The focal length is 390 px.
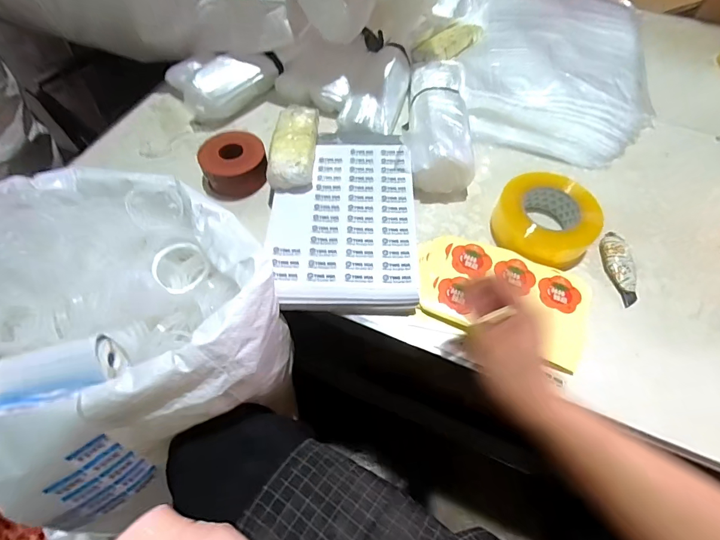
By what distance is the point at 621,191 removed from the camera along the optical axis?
2.099 feet

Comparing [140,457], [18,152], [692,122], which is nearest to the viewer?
[140,457]

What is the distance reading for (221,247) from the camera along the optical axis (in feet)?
1.495

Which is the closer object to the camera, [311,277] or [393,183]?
[311,277]

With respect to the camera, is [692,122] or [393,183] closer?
[393,183]

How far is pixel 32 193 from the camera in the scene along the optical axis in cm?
48.2

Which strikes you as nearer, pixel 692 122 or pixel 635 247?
pixel 635 247

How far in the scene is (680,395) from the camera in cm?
47.3

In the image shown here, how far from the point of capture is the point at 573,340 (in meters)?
0.497

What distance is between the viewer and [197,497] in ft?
1.422

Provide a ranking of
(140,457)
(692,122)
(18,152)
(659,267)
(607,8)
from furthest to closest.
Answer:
(607,8) > (692,122) > (18,152) > (659,267) > (140,457)

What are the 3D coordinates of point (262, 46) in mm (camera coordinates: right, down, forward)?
(-167, -381, 670)

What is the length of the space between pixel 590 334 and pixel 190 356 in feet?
1.562

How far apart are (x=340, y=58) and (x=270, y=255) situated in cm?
43.5

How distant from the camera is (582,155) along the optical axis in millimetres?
665

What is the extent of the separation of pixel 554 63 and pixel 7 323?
3.067 ft

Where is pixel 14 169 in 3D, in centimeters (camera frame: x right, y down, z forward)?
(-57.4, -16.8, 65.2)

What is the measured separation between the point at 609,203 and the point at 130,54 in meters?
0.903

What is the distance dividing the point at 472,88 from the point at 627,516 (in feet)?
2.110

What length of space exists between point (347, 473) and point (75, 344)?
33.0 centimetres

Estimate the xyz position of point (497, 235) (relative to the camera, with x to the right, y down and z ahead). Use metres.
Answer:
(0.203, -0.051, 0.577)

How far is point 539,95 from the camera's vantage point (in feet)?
2.270

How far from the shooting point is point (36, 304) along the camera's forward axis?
44.3cm
